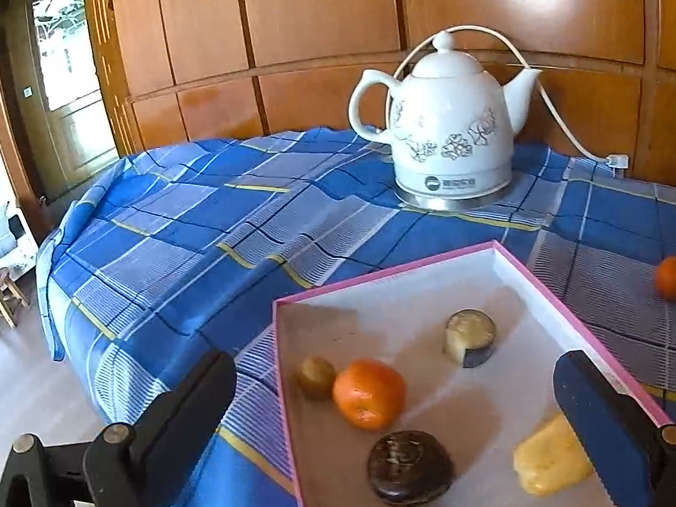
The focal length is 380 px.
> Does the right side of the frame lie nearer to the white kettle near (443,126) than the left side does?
Yes
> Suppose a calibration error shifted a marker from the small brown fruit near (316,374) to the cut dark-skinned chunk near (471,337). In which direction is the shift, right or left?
Right
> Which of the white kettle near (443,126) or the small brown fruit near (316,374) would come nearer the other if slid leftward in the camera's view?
The white kettle
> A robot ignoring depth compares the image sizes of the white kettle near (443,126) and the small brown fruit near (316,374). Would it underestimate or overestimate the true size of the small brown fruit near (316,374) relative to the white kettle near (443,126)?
Overestimate
